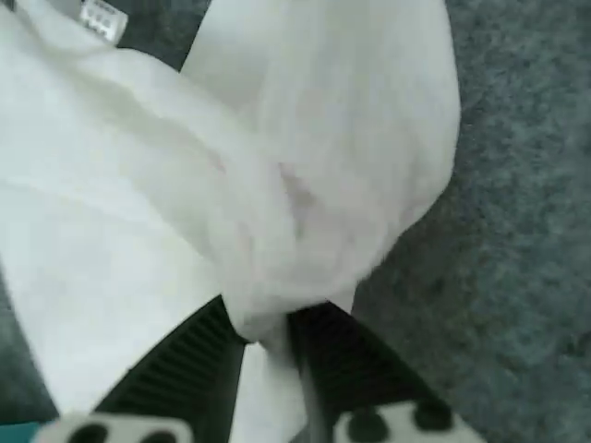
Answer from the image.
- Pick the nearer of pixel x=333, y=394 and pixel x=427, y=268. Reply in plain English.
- I'd say pixel x=333, y=394.
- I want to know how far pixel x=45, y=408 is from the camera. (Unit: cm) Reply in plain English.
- About 19.4 cm.
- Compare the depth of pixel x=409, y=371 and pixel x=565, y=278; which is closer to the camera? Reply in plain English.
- Pixel x=409, y=371 is the nearer one.
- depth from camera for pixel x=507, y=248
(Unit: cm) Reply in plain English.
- Close to 13.4 cm.
